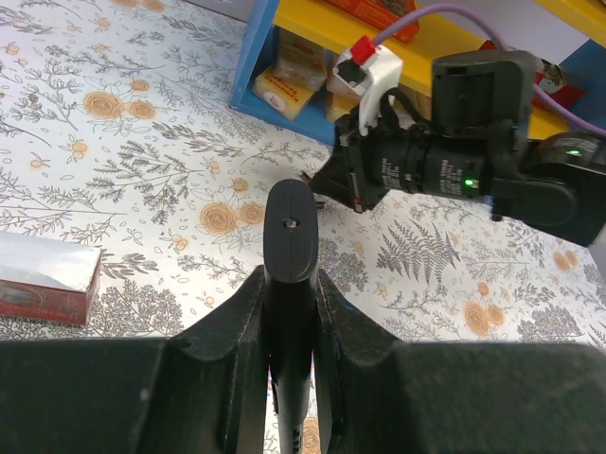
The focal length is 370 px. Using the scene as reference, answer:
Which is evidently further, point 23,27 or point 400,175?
point 23,27

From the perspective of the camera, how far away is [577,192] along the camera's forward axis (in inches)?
9.90

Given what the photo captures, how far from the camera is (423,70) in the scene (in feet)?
1.50

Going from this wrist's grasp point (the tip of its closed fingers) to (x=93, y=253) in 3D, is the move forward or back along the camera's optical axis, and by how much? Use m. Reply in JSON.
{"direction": "forward", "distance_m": 0.131}

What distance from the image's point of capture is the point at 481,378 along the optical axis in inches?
1.26

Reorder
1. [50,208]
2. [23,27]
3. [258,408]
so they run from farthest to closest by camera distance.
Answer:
[23,27], [50,208], [258,408]

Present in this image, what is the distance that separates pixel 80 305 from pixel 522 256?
63.0cm

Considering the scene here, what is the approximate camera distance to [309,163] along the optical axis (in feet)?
1.65

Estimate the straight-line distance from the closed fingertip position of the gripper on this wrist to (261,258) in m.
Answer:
0.26

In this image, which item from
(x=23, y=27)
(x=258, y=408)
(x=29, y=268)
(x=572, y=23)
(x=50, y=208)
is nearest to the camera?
(x=258, y=408)

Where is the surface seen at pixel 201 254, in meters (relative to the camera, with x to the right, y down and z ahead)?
(-0.096, 0.025, 0.377)

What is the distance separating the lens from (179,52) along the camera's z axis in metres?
0.50

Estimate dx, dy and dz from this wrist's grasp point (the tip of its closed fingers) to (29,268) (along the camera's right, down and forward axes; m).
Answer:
(-0.185, 0.009, 0.108)

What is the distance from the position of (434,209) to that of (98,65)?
0.49m

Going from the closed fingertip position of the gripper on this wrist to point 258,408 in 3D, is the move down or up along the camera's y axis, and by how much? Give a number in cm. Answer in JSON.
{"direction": "down", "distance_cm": 2.2}

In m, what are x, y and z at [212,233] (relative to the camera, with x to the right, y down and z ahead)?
(-0.088, 0.003, 0.394)

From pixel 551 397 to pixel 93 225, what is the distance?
379 millimetres

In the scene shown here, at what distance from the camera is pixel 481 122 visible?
0.913 feet

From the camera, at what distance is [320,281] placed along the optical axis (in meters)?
0.12

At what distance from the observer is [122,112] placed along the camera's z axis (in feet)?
1.37

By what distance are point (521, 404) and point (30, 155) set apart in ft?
1.41

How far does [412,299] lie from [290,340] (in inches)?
15.66

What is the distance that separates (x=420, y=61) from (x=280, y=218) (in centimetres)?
45.2

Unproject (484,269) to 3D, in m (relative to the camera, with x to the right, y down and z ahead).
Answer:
(0.283, 0.058, 0.553)

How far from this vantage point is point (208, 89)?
0.49 metres

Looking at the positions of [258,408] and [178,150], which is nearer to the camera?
[258,408]

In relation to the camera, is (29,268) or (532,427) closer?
(532,427)
